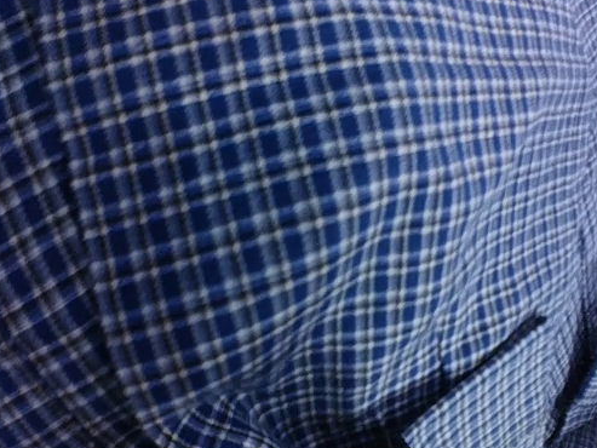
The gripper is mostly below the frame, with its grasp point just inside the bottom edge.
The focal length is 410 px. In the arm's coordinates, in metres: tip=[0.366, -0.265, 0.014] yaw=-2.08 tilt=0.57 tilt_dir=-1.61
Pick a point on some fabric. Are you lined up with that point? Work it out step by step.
Fabric: at (296, 207)
Going straight down, the gripper lands at: (316, 446)
Offset right in the picture ≈ -0.008 m
Offset up in the picture ≈ 0.061 m
Picture right, in the arm's axes = (cos(yaw), sin(yaw)) = (cos(-2.08), sin(-2.08)) = (-0.487, -0.873)
Picture up, in the arm's axes = (-sin(yaw), cos(yaw)) = (0.873, -0.487)
Move = offset right × picture right + offset up × picture up = -0.008 × (-0.487, -0.873) + 0.061 × (0.873, -0.487) = (0.057, -0.023) m
Target = tip + move = (0.366, -0.265) + (0.057, -0.023) = (0.423, -0.288) m
Length of the move = √(0.057² + (-0.023)²) = 0.061 m
Lined up (within 0.02 m)? 0.061 ≥ 0.02, so no
